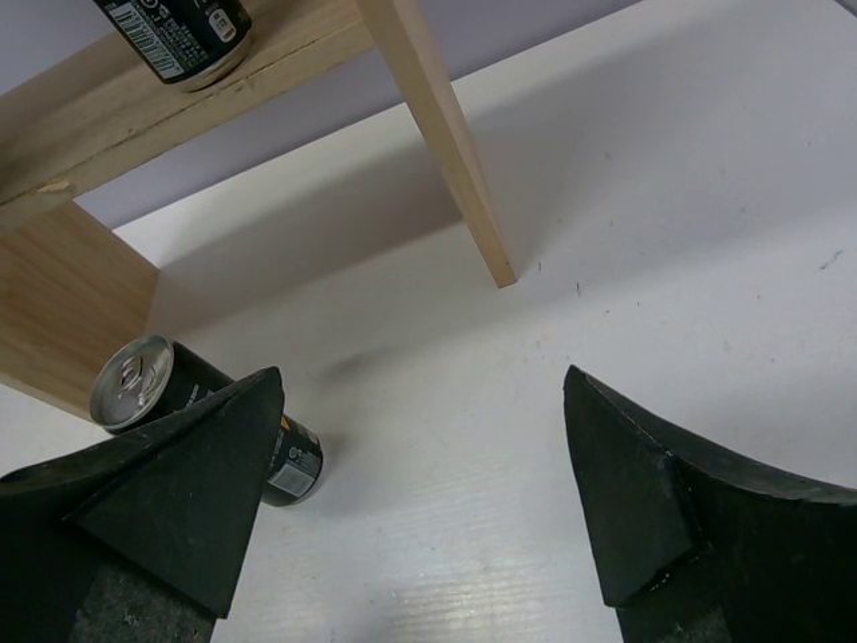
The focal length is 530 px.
lateral offset of the can near (156,375) from the gripper fingers?
[A] 5.4 inches to the left
[B] 5.4 inches to the right

A

tcp to the can near (156,375) along the approach axis, how far
[A] 1.2 inches
[B] 5.6 inches
[C] 2.5 inches
[D] 12.2 inches

C

